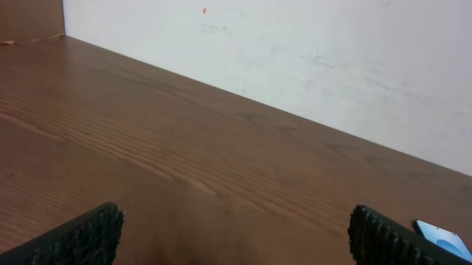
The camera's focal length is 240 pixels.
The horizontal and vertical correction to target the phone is 12.5 inches to the right and 9.3 inches down.
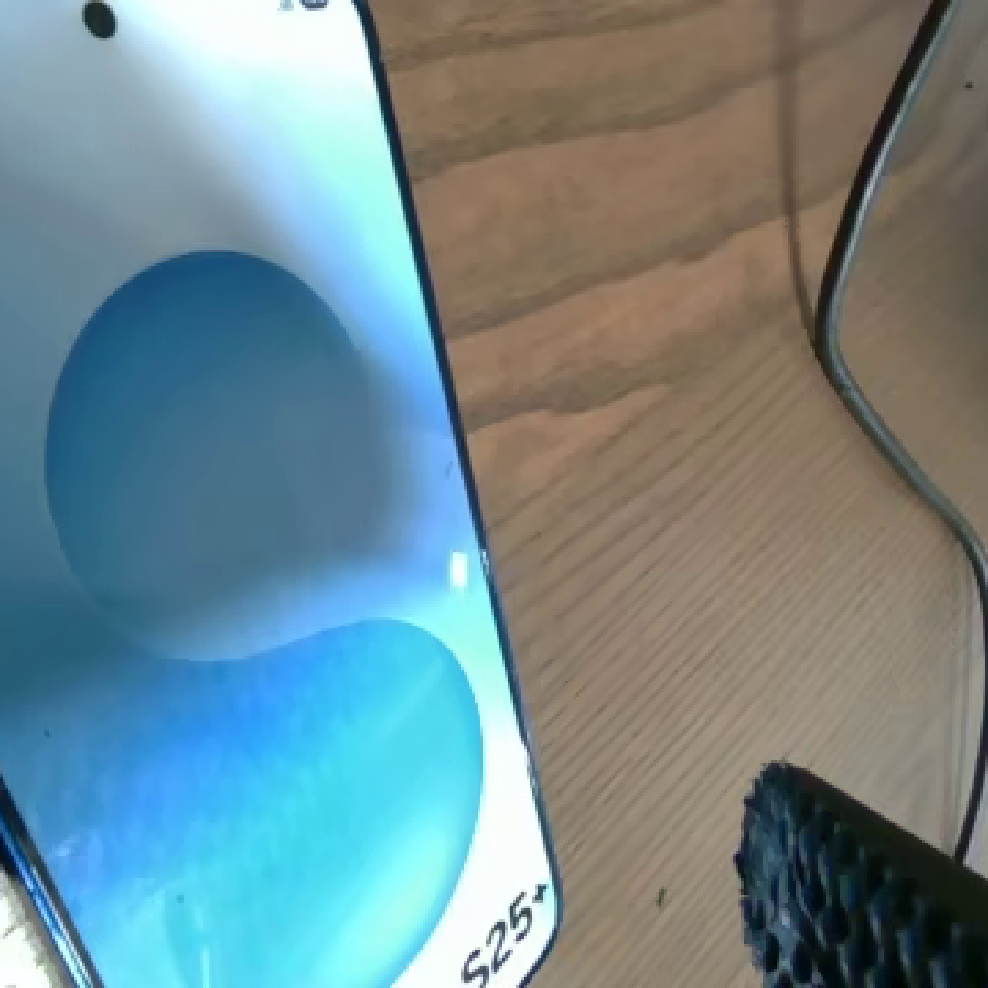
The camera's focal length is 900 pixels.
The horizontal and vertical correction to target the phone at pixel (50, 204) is 1.2 inches to the left and 2.4 inches up.
